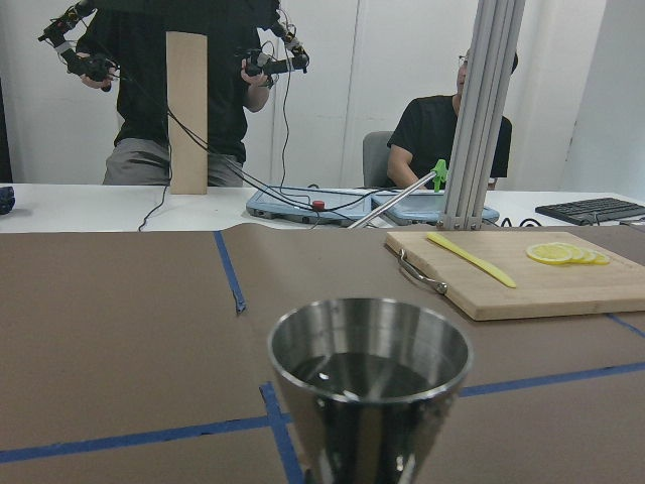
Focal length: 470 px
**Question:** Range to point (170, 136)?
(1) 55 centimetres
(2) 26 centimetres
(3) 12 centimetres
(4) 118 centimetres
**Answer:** 4

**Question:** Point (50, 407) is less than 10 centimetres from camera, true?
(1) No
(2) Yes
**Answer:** 1

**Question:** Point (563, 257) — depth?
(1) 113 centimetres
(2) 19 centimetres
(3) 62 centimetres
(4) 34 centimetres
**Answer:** 3

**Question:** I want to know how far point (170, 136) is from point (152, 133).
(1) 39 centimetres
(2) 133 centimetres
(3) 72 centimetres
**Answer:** 1

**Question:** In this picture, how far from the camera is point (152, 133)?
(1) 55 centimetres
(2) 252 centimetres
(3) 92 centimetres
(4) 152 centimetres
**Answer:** 4

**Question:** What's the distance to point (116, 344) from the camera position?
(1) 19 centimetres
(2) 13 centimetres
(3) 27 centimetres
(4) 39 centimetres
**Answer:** 4

